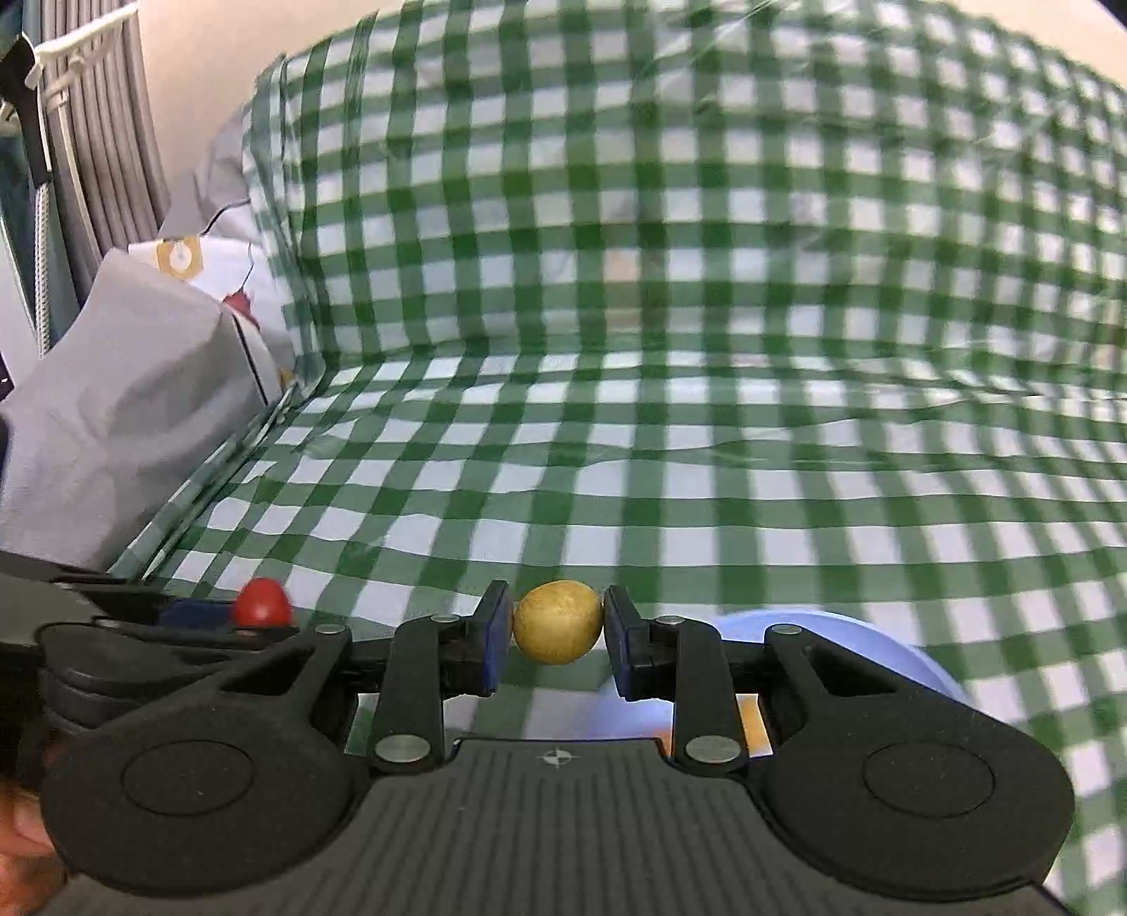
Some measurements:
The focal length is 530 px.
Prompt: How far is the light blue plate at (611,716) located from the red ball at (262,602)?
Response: 17 cm

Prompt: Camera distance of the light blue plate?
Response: 22 cm

